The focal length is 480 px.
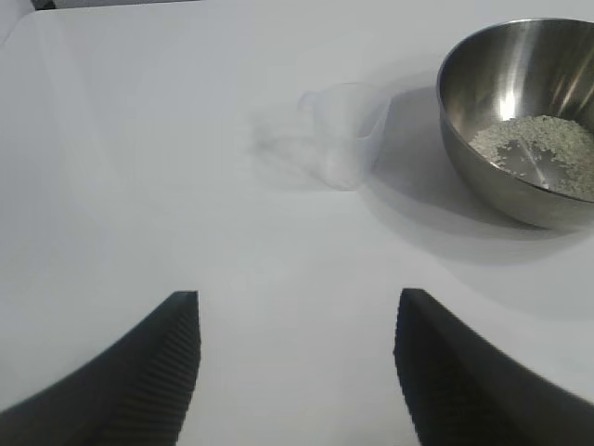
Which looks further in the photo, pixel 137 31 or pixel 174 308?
pixel 137 31

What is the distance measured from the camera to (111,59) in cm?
56.2

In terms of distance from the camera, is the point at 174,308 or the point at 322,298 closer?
the point at 174,308

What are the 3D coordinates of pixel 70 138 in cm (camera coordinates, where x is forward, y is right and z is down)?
(49.6, -23.4, -7.5)

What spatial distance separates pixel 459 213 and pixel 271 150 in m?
0.19

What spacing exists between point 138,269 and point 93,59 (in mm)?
290

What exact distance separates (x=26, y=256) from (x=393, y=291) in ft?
1.04

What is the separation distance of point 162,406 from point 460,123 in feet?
1.40

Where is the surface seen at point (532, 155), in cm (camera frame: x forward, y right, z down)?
(44.9, 21.7, -5.3)

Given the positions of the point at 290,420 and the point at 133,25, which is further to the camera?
the point at 133,25

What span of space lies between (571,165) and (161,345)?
1.465ft

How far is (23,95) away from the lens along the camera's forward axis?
0.54 metres

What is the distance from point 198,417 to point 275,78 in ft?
1.15

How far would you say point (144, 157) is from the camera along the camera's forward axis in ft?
1.57

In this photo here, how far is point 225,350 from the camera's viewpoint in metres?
0.37

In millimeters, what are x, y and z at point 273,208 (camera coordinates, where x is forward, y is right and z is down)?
(435, -24, -3)

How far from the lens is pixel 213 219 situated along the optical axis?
1.419 feet

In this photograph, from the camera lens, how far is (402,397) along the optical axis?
345 millimetres

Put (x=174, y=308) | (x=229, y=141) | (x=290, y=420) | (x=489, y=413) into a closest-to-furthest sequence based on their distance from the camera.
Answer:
(x=489, y=413) < (x=174, y=308) < (x=290, y=420) < (x=229, y=141)

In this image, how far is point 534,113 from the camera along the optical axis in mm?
473

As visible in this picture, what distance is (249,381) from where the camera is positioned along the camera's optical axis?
1.173ft

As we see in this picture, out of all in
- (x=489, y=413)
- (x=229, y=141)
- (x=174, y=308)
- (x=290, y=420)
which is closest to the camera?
(x=489, y=413)

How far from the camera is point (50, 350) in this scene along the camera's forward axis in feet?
1.25
